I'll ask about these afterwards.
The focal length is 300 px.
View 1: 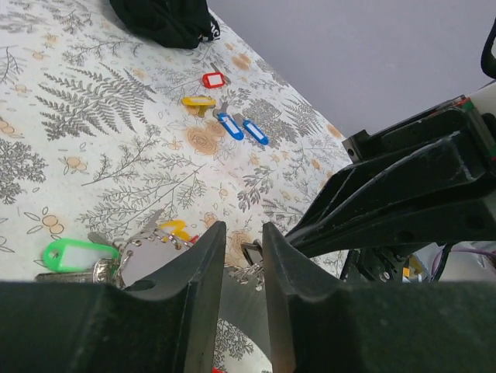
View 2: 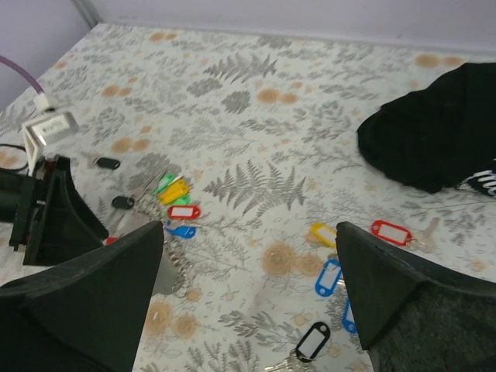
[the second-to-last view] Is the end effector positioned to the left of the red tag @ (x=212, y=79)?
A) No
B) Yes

A

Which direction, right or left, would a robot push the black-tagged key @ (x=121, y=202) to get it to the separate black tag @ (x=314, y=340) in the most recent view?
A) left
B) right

B

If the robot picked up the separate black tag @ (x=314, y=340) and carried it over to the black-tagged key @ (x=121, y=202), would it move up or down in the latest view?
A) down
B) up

B

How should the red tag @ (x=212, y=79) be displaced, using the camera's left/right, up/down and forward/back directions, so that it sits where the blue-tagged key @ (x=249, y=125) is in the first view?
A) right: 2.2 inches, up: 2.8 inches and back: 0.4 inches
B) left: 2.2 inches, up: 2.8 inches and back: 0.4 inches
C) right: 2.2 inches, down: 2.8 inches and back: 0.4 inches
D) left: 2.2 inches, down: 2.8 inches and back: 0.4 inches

C

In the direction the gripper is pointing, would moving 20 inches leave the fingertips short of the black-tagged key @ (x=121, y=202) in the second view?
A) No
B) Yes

A

